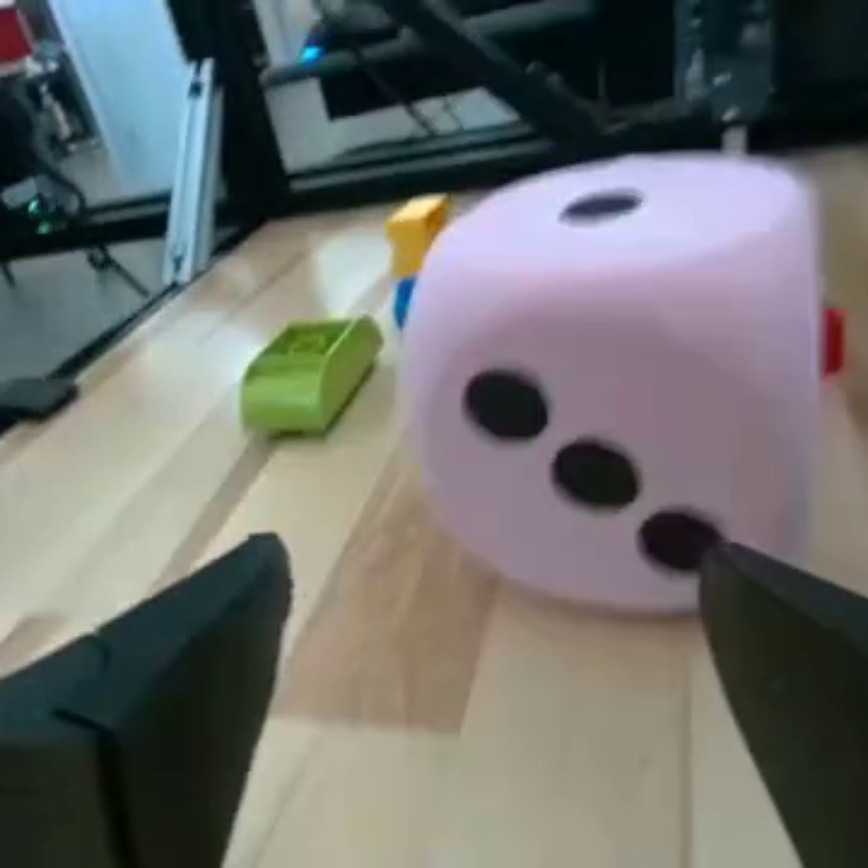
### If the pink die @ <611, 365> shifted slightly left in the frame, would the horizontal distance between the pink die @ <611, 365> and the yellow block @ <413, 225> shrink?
yes

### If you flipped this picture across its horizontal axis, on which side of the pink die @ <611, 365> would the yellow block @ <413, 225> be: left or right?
left

